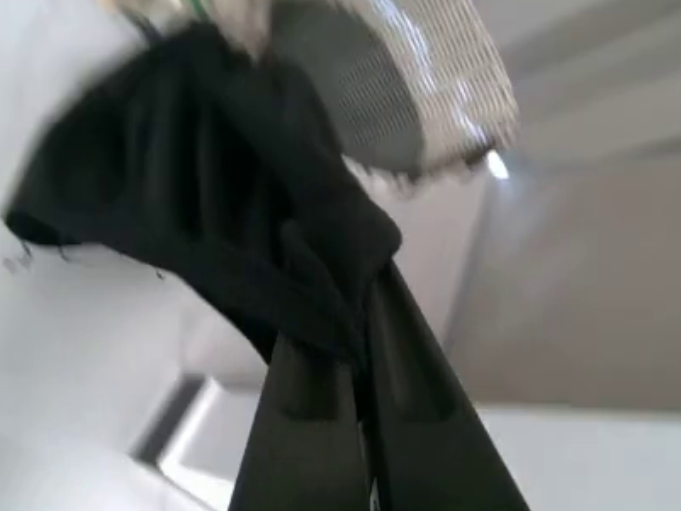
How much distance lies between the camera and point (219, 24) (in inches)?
19.45

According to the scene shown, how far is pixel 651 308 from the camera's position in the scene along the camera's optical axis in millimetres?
1159

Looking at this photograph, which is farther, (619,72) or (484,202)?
(484,202)

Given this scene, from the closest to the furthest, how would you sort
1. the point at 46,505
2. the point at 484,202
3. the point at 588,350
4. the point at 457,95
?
the point at 46,505, the point at 457,95, the point at 588,350, the point at 484,202

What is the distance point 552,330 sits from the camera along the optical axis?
1.24 metres

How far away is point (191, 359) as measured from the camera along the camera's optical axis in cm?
88.4

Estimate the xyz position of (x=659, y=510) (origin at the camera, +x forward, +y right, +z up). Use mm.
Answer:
(373, 211, -169)

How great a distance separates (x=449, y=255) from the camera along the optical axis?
1.47 m

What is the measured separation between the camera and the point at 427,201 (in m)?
1.40

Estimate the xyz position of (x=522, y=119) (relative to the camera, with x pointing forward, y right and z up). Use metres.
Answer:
(1.492, 0.477, 0.358)

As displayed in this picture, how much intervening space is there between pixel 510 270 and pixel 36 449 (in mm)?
1126

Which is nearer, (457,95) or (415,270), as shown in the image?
(457,95)

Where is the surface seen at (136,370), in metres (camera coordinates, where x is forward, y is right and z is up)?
(0.810, -0.311, -0.177)

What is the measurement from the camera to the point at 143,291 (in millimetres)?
843

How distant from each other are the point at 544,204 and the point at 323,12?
3.025ft

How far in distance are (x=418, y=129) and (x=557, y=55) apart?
2.033 feet

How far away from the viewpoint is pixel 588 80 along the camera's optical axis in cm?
135.2

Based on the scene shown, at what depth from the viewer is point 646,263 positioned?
1.23 m

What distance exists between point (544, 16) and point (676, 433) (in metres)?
1.11

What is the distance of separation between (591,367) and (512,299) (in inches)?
10.42

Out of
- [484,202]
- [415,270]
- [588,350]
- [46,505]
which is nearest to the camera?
[46,505]

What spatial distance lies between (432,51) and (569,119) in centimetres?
76.1

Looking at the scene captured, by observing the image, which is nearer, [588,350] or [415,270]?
[588,350]
